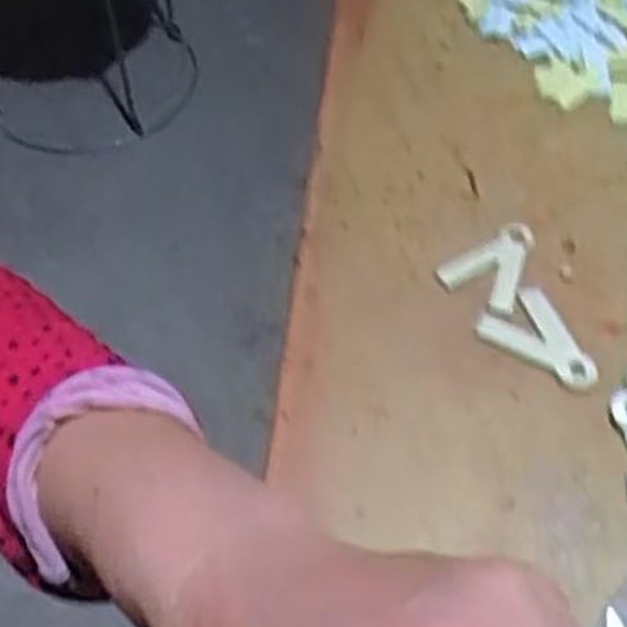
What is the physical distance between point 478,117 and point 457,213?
0.065m

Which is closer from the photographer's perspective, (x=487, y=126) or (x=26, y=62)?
(x=487, y=126)

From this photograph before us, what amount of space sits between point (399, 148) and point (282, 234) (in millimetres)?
921

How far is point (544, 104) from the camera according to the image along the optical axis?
1.469 feet

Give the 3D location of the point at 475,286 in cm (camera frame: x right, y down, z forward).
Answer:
(6.3, -1.1, 38.1)

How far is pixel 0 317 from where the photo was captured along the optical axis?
14.29 inches

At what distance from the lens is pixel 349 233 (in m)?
0.408

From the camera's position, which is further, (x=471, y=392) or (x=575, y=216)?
(x=575, y=216)

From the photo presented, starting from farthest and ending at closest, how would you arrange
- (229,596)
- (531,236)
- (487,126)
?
(487,126)
(531,236)
(229,596)

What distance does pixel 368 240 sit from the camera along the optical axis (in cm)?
40.4

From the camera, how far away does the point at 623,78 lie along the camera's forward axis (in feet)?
1.472

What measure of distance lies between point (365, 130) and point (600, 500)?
19.1 centimetres

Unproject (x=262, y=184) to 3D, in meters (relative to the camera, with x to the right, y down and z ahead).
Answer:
(-0.072, -0.182, 1.376)

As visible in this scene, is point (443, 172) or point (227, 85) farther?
point (227, 85)

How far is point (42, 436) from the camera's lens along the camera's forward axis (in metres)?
0.311

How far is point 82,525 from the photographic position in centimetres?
28.4

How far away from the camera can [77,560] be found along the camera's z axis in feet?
1.038

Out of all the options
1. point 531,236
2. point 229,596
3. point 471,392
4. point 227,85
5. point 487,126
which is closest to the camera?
point 229,596

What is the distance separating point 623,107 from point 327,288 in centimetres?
16.7

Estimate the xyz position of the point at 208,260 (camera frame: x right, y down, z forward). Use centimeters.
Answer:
(-15.3, -7.8, 141.7)

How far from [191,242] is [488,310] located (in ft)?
3.576

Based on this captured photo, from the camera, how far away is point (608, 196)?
0.416 m

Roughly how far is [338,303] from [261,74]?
1080 mm
